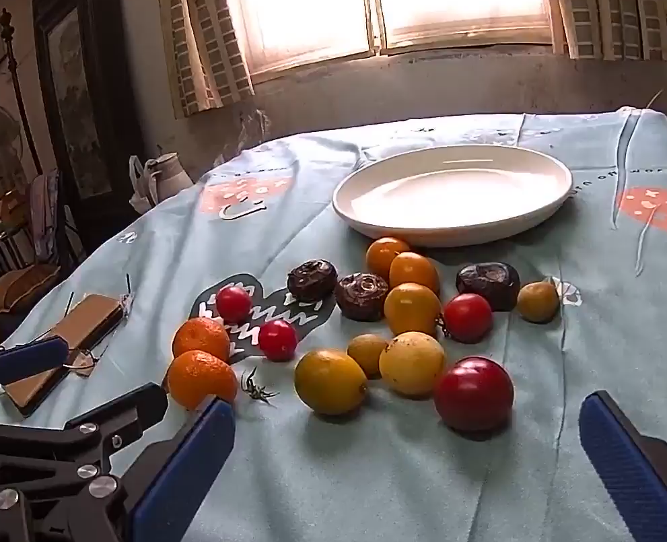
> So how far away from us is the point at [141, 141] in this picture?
~165.2 cm
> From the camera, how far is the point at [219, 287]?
~40.3 cm
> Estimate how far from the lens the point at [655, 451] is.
~6.3 cm
